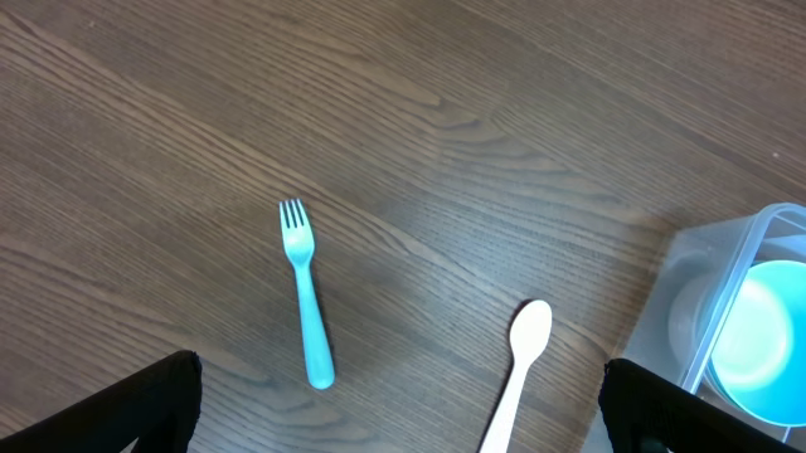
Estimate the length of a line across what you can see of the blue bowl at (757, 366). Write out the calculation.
Real size ≈ 11.3 cm
Edges: (757, 266), (757, 417)
Size in the image = 417 - 266 = 151 px
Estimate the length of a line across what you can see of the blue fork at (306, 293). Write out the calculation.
Real size ≈ 15.9 cm
Edges: (292, 200), (321, 390)
Size in the image = √((321 - 292)² + (390 - 200)²) = 192 px
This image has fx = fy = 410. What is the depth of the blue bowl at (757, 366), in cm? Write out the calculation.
Distance from the camera = focal length · real size / size in the image = 410 · 11.3 / 151 = 30.7 cm
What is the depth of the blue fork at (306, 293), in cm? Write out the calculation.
Distance from the camera = focal length · real size / size in the image = 410 · 15.9 / 192 = 34.0 cm
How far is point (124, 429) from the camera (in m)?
0.070
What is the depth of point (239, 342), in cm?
34.3
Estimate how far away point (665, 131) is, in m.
0.375
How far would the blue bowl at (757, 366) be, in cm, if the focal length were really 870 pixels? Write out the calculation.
Distance from the camera = focal length · real size / size in the image = 870 · 11.3 / 151 = 65.1 cm
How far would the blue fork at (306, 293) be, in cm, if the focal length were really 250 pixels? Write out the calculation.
Distance from the camera = focal length · real size / size in the image = 250 · 15.9 / 192 = 20.7 cm
